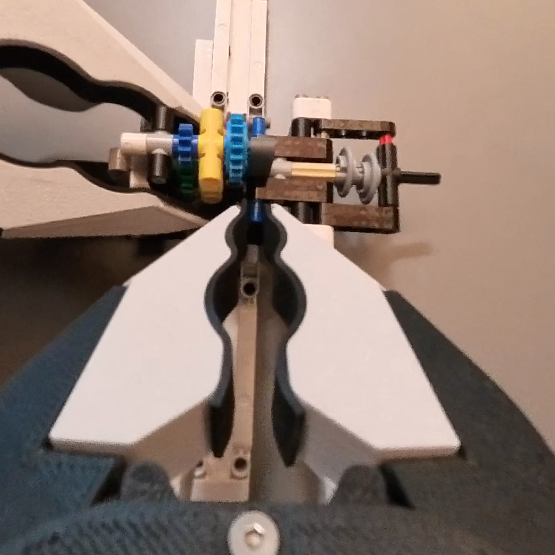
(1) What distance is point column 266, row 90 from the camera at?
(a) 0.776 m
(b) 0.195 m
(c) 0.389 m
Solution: (b)
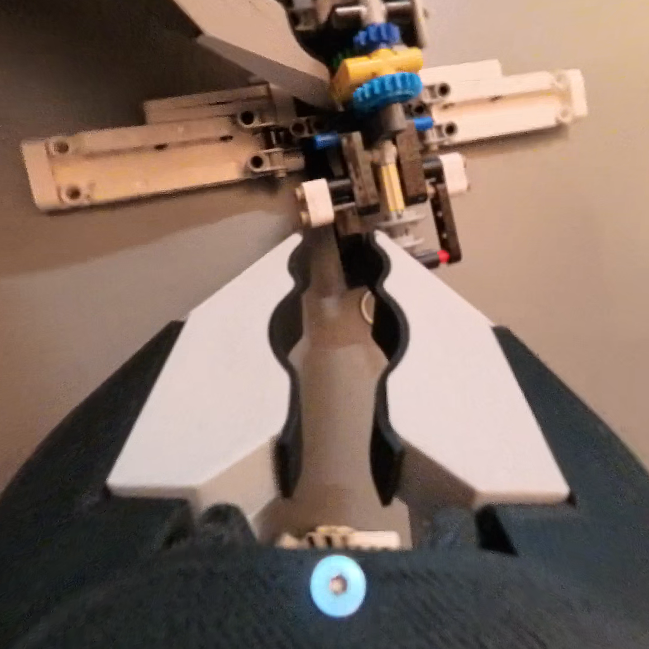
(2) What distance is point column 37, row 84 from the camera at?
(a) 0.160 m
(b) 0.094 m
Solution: (a)
